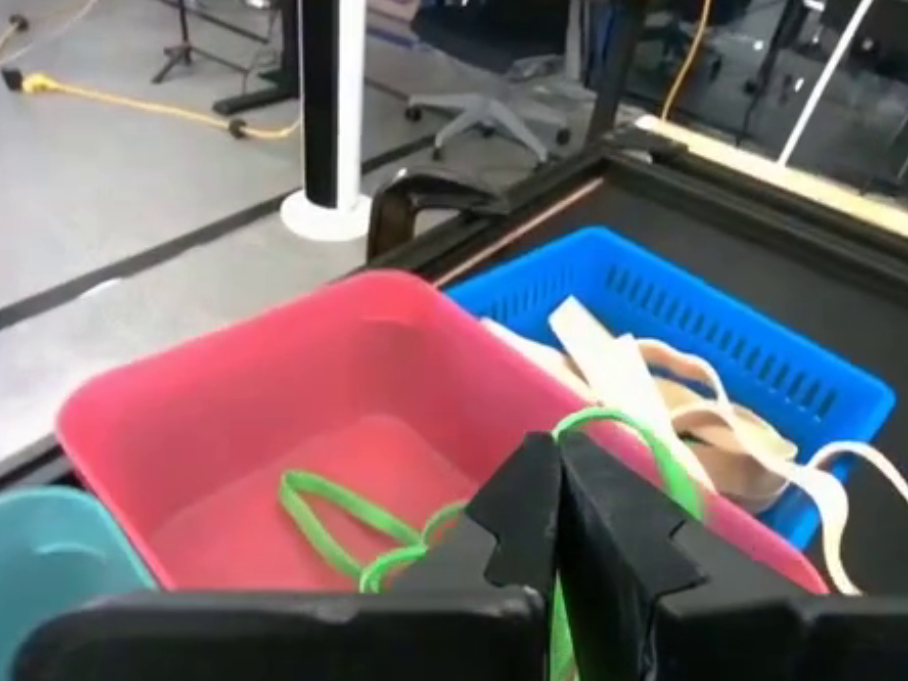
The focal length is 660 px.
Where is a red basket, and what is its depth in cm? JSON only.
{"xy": [360, 389], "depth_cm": 26.8}
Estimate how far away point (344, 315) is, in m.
0.244
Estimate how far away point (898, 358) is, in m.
0.384
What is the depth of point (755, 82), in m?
3.046
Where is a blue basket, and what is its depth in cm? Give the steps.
Pixel: (821, 399)
Edge pixels: (514, 260), (881, 423)
Apparent size = √((881 - 514)² + (423 - 260)²) = 402 px
Physical size ≈ 15.5 cm
Depth = focal length × physical size / apparent size = 660 × 15.5 / 402 = 25.4 cm
